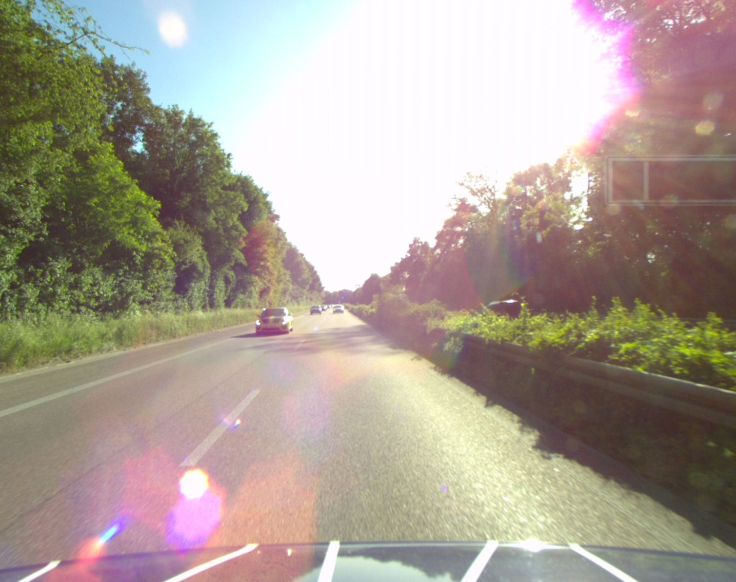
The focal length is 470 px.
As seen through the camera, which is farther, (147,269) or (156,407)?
(147,269)

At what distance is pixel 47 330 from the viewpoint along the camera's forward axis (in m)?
15.5

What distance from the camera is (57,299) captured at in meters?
18.0

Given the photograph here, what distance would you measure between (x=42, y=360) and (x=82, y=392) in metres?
4.45

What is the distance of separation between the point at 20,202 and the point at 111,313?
7.76m

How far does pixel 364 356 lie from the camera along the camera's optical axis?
1422 cm

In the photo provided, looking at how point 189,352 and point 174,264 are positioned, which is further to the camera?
point 174,264

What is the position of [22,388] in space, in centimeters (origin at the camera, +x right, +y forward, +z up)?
(-763, 966, -215)

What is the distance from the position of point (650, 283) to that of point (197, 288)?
32.0m

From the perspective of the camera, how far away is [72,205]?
20.0m

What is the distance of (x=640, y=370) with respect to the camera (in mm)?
5509

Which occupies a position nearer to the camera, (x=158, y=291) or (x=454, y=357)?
(x=454, y=357)

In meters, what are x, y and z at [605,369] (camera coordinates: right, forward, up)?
(2.94, 6.07, -0.99)

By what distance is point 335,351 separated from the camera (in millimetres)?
16015

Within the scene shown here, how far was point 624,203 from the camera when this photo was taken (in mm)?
18932

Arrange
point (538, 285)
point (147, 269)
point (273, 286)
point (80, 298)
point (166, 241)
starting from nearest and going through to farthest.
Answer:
point (80, 298) < point (147, 269) < point (166, 241) < point (538, 285) < point (273, 286)

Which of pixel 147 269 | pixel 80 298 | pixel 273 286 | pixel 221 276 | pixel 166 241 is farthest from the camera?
pixel 273 286

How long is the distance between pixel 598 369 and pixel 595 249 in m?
35.0

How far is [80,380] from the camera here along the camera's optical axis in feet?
34.7

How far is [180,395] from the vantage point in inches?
341

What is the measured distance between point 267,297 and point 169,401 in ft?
225

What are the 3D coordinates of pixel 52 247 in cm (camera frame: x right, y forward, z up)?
(-1306, 1834, 178)

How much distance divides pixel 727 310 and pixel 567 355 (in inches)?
945
